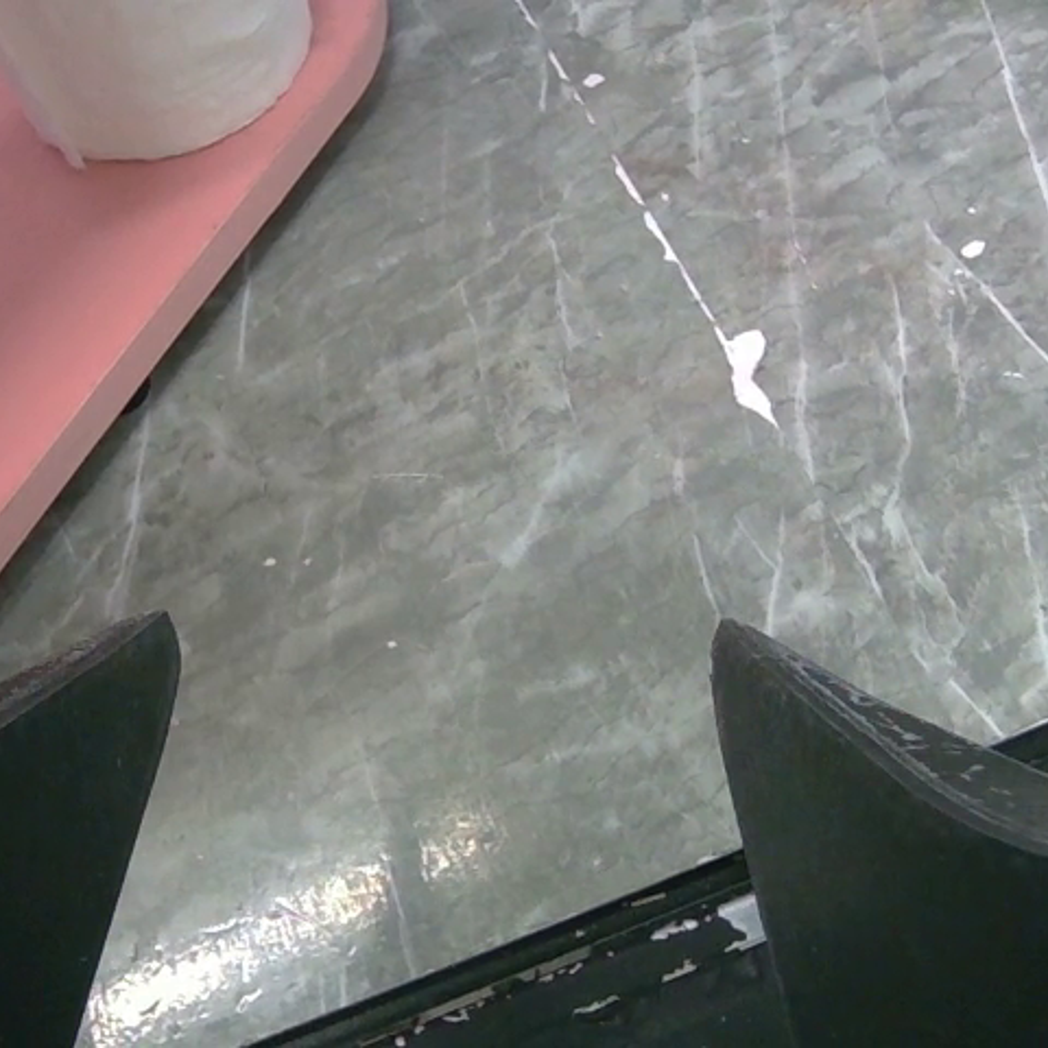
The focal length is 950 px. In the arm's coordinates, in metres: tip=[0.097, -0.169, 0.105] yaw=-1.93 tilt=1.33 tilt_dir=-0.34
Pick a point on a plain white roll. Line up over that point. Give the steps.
Plain white roll: at (143, 77)
Going straight down, the gripper lands at: (479, 770)
Gap right in the image ≈ -0.099 m
Gap up in the image ≈ 0.189 m
Image right, in the arm's axes = (cos(yaw), sin(yaw)) = (cos(-1.93), sin(-1.93)) = (-0.352, -0.936)
Image up, in the arm's axes = (-sin(yaw), cos(yaw)) = (0.936, -0.352)
Move = gap right × image right + gap up × image up = -0.099 × (-0.352, -0.936) + 0.189 × (0.936, -0.352) = (0.212, 0.026) m
Goal = tip + move = (0.097, -0.169) + (0.212, 0.026) = (0.309, -0.143) m
Distance to move = √(0.212² + 0.026²) = 0.214 m
Lined up before the move (within 0.02 m)? 0.214 ≥ 0.02, so no
